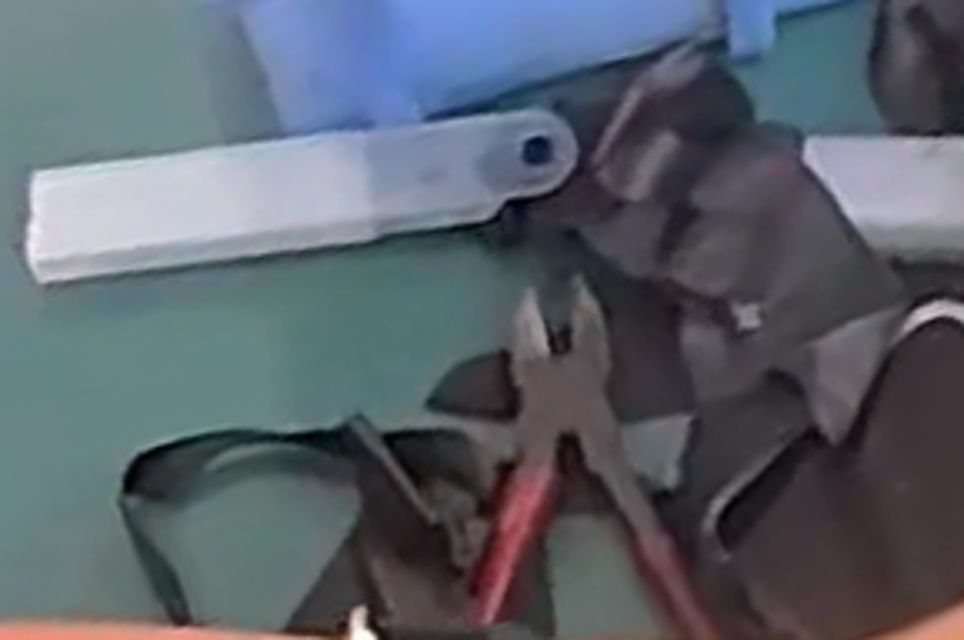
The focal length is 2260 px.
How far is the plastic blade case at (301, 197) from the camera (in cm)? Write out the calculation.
Edge pixels: (22, 233), (577, 157)
Actual size ≈ 13.0 cm
Apparent size = √((577 − 22)² + (233 − 157)²) = 560 px
Depth = focal length × actual size / apparent size = 2260 × 13.0 / 560 = 52.5 cm
